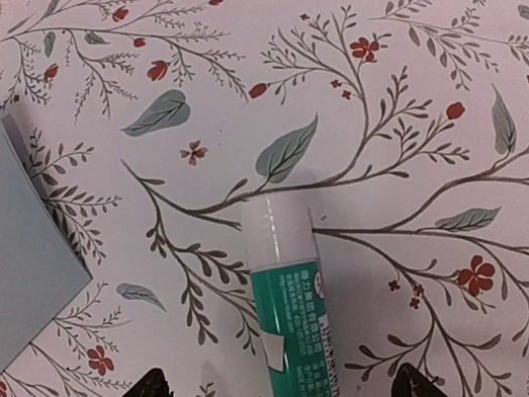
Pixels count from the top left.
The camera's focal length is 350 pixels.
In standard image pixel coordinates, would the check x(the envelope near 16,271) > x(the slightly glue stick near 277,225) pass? No.
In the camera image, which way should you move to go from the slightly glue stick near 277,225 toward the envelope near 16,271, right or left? Left.
